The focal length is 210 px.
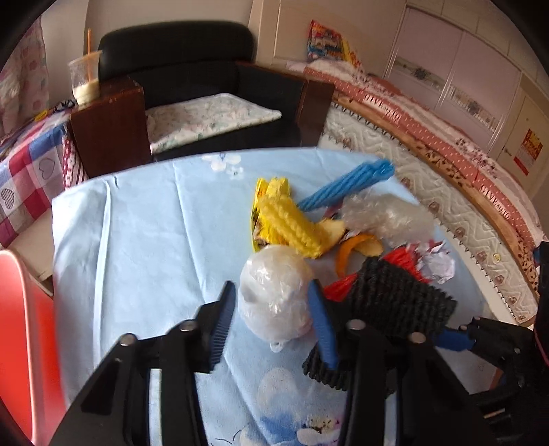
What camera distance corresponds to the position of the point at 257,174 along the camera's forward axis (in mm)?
262

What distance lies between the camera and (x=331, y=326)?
0.249 ft

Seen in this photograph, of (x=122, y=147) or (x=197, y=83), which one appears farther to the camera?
(x=197, y=83)

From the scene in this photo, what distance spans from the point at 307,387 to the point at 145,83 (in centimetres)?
103.5

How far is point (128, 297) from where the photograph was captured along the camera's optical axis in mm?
140

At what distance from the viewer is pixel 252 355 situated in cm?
13.6

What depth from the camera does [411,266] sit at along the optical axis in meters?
0.127

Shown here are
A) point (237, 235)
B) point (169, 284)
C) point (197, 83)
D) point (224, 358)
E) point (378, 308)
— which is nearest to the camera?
point (378, 308)

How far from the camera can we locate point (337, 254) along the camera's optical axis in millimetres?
208

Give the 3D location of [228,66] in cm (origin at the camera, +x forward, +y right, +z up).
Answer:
(78.4, -22.0, 81.8)

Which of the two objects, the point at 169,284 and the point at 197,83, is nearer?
the point at 169,284

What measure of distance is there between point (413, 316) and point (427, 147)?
800 millimetres

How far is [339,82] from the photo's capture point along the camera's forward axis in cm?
77.2

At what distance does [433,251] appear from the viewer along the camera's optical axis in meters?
0.194

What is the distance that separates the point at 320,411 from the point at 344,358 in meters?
0.102

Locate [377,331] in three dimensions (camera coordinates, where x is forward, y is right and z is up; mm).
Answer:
(70, 41, -39)

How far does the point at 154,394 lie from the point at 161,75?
1023mm

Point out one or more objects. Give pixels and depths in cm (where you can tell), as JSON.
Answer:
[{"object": "black armchair", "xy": [192, 69], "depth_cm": 69.4}, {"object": "blue foam net", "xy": [347, 187]}, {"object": "red chair", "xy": [24, 326]}, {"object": "yellow foam net", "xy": [292, 220]}, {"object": "light blue tablecloth", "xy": [137, 223], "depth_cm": 18.5}, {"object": "black foam net", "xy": [395, 298]}]
